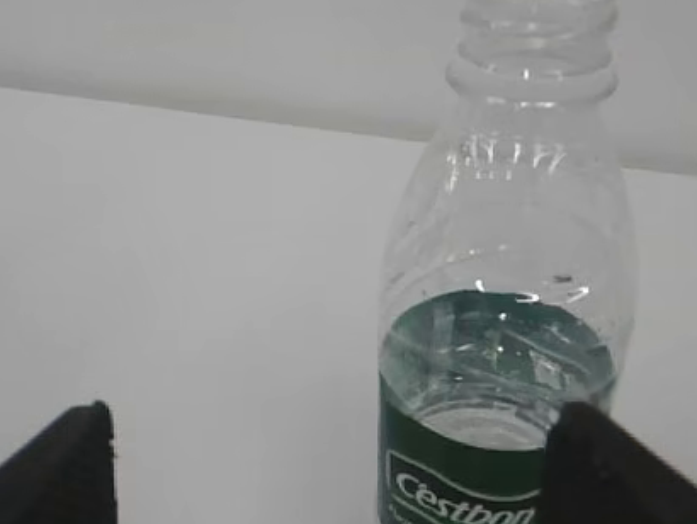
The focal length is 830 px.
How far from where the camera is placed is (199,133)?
502 mm

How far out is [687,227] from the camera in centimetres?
41.0

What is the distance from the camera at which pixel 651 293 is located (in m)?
0.367

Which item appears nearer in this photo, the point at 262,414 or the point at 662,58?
the point at 262,414

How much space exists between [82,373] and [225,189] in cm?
15.0

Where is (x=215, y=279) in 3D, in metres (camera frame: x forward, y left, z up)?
(0.378, 0.061, -0.008)

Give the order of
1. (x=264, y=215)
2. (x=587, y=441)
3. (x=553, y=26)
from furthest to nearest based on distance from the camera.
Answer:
(x=264, y=215) → (x=553, y=26) → (x=587, y=441)

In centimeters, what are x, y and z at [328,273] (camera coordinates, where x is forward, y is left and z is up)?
(38.2, 0.9, -0.5)

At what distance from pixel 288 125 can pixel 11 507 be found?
0.462 meters

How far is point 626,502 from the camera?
9.2 cm

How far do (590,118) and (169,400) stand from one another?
0.283 meters

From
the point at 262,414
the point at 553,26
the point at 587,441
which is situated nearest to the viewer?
the point at 587,441

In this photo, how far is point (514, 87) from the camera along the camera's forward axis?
0.160m

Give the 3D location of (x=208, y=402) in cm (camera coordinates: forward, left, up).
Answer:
(31.3, 5.3, -5.3)

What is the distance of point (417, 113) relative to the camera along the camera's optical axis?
0.500m

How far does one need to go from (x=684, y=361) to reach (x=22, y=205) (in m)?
0.325

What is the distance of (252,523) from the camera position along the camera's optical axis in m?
0.268

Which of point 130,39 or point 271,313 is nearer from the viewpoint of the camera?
point 271,313

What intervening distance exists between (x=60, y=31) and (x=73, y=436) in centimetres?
50.2

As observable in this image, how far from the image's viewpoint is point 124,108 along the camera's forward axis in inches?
21.03

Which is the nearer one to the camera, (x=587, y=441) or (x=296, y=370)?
(x=587, y=441)

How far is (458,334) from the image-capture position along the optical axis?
0.606 feet
